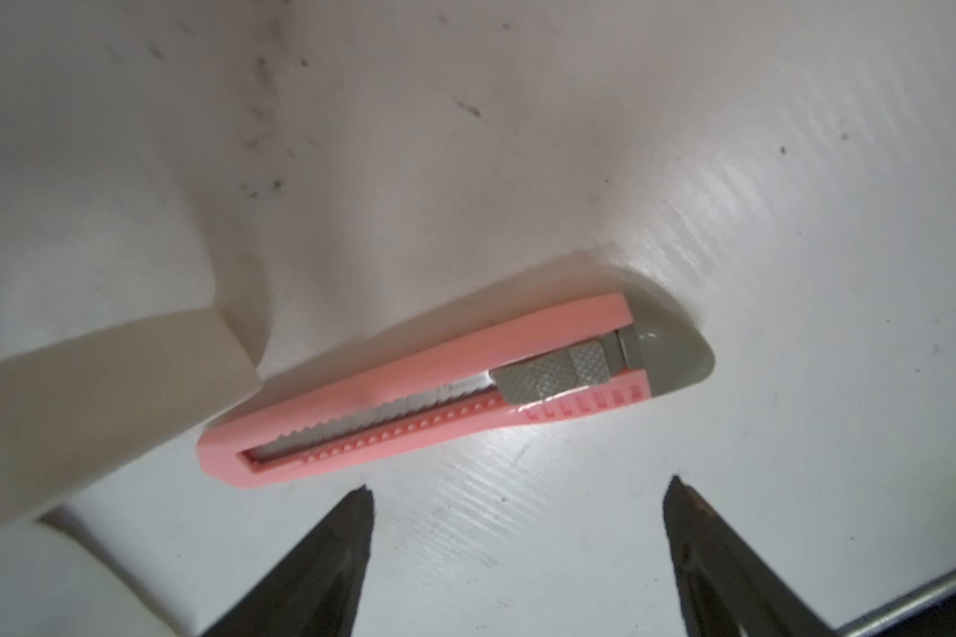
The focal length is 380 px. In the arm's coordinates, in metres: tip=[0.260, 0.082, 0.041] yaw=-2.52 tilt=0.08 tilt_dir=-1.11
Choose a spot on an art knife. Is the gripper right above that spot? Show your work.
Art knife: at (433, 398)
Going straight down, the gripper lands at: (513, 418)
Offset right in the image ≈ -0.024 m
Offset up in the image ≈ 0.013 m
Image right, in the arm's axes = (cos(yaw), sin(yaw)) = (cos(-2.52), sin(-2.52)) = (-0.813, -0.582)
Image up, in the arm's axes = (-sin(yaw), cos(yaw)) = (0.582, -0.813)
Move = offset right · image right + offset up · image up = -0.024 · (-0.813, -0.582) + 0.013 · (0.582, -0.813) = (0.027, 0.003) m
Target = tip + move = (0.260, 0.082) + (0.027, 0.003) = (0.287, 0.085) m
Distance to move = √(0.027² + 0.003²) = 0.027 m
Lined up (within 0.02 m)? 0.027 ≥ 0.02, so no
